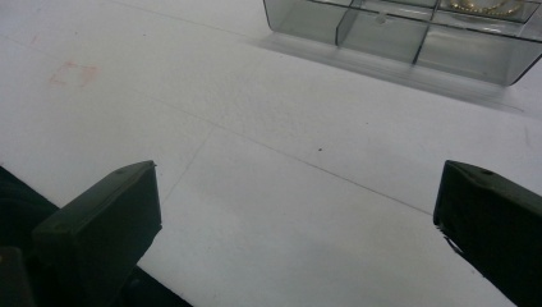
**Question:** What's the distance between the box at 384,39 and the surface at 347,264?
**Answer:** about 6.4 in

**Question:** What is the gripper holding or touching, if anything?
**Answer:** The gripper's fingers are open, with nothing held between them.

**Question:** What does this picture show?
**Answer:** It shows an open dark gripper over a white surface, with part of a clear compartmented plastic container at the top right.

**Question:** Estimate the distance from the camera to the surface at 347,264.
**Answer:** about 6.2 in

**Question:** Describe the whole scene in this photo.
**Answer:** A white surface with thin dark lines and a faint reddish smudge fills most of the view. A clear, smoky plastic tray with divided compartments sits at the top right, with something gold-coloured in one of them. Two dark gripper fingers reach in from the lower left and right.

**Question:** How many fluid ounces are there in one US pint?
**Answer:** There are 16 US fluid ounces in one US pint.

**Question:** Could you check if the box at 384,39 is closer to the camera than 4 in? Write 1 for yes and 0 for no.
**Answer:** 0

